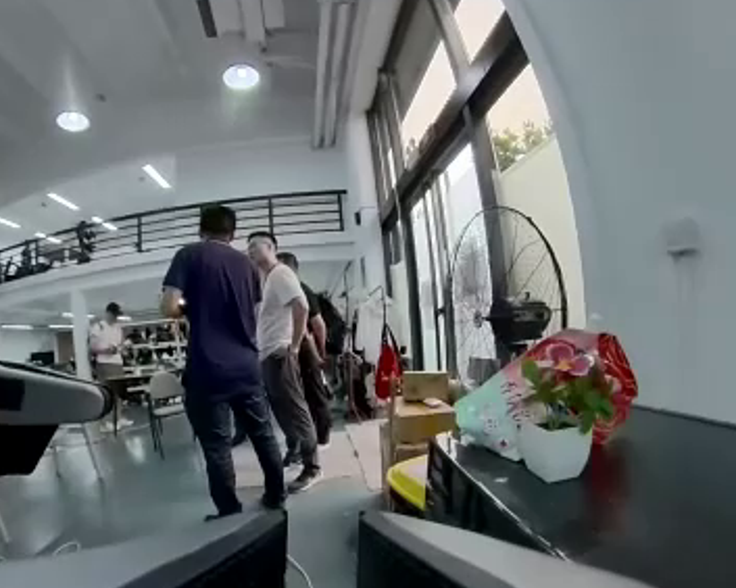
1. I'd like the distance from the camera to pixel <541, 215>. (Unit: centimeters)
164.6 centimeters
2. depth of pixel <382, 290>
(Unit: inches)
139.7 inches
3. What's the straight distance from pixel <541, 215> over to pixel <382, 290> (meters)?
2.091 meters
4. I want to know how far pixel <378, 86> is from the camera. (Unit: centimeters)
412.7 centimeters
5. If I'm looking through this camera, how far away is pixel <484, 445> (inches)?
16.8 inches
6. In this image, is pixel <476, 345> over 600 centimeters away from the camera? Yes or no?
no
